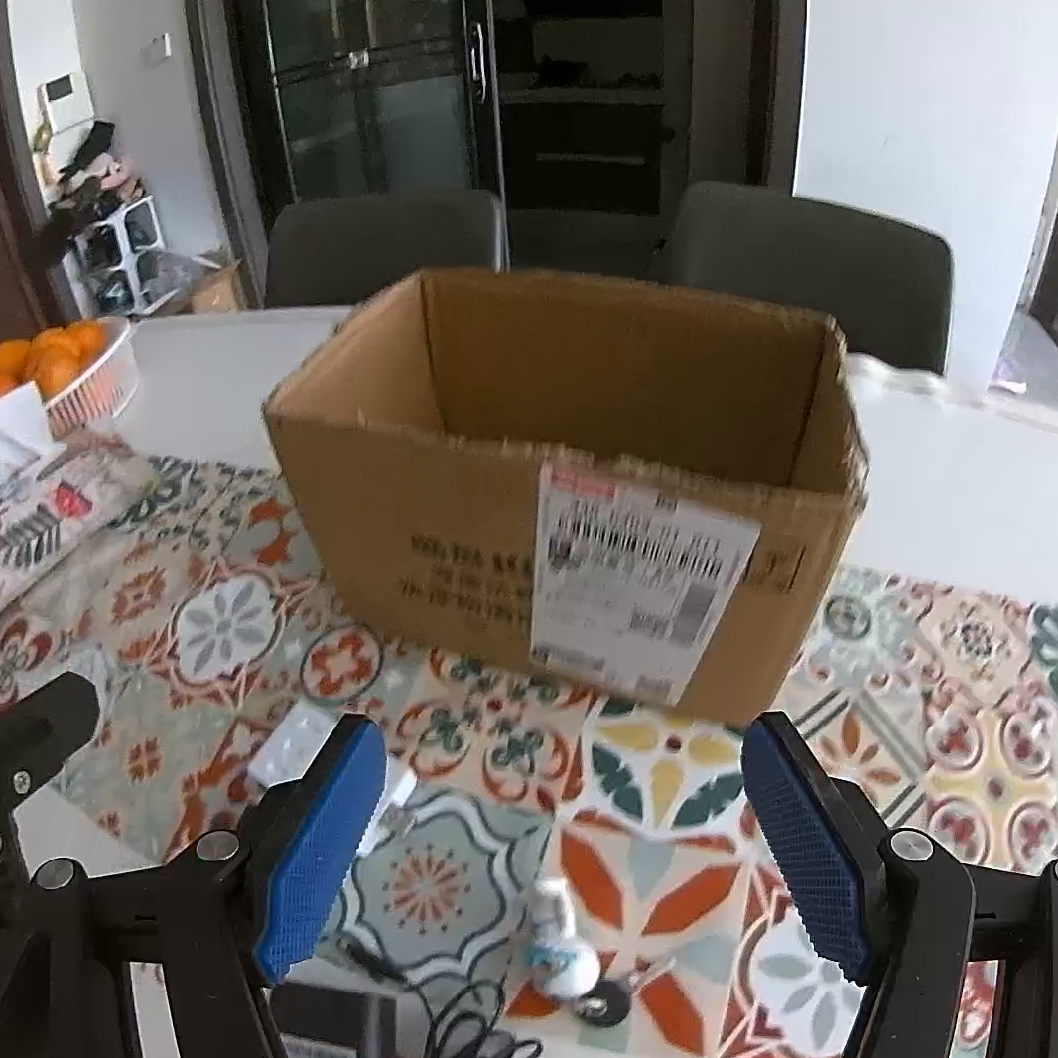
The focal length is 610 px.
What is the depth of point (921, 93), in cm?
82.1
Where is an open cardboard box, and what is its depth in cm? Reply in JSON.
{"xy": [575, 515], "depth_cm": 21.3}
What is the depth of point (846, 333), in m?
0.665
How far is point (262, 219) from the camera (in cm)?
152.6
